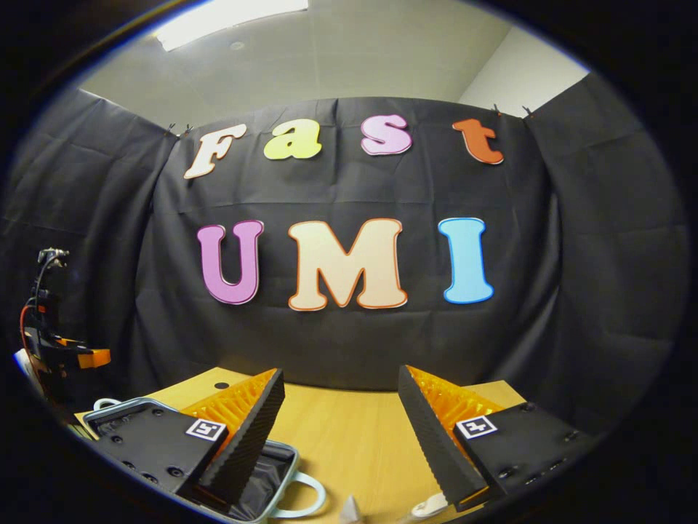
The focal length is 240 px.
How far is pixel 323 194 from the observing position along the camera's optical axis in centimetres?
75.8

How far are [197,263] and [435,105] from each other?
1257mm

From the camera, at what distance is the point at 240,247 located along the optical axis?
72.8cm

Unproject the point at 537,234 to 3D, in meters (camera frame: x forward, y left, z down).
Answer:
(0.642, -0.699, -0.121)

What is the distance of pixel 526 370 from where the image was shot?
0.608 m

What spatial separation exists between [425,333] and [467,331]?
0.481ft

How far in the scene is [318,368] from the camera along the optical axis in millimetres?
707

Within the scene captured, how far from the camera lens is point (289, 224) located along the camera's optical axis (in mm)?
740

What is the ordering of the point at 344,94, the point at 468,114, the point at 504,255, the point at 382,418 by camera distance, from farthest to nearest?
the point at 344,94
the point at 468,114
the point at 504,255
the point at 382,418

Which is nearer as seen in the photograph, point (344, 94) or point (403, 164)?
point (403, 164)

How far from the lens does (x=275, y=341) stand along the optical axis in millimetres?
714

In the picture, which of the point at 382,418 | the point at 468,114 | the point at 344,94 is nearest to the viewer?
the point at 382,418

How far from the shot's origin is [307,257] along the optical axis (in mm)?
725

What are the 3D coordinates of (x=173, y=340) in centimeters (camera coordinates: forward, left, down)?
(73.1, 75.5, 37.6)

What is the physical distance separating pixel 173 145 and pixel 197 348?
1193 millimetres

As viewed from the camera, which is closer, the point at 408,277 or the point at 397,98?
the point at 408,277

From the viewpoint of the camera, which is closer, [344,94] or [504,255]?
[504,255]

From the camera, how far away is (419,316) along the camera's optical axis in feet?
2.227

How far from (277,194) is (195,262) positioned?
0.431 meters

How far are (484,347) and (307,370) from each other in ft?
2.039

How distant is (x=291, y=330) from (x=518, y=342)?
2.713ft

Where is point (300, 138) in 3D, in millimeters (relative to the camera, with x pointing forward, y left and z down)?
(790, 188, -559)

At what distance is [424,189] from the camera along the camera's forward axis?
740mm
